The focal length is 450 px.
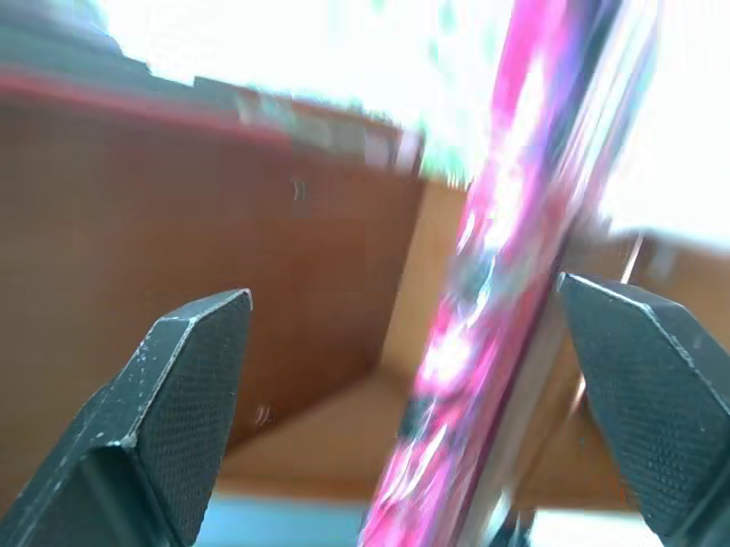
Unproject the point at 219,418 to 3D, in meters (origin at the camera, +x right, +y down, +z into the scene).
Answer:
(-0.027, 0.027, 0.083)

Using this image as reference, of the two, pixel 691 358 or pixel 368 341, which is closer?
pixel 691 358

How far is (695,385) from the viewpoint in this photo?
0.212ft

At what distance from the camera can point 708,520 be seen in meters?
0.061

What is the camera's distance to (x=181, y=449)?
0.068m

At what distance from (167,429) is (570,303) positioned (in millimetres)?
83

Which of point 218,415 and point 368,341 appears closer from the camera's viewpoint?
point 218,415

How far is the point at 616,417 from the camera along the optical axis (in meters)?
0.082

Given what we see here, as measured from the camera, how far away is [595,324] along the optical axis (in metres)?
0.089

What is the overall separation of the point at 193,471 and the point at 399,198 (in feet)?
2.507

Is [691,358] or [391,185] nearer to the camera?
[691,358]

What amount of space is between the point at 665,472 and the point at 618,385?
18mm

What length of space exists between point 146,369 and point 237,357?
0.030m

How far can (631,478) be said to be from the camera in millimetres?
74

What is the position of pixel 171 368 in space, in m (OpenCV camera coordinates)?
(-0.028, 0.014, 0.066)

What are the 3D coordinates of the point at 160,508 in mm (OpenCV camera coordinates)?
(-30, 34, 65)

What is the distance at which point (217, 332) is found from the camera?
0.083 m

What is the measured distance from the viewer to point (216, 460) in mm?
83

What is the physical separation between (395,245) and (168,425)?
778 mm

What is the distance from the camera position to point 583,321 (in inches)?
3.67
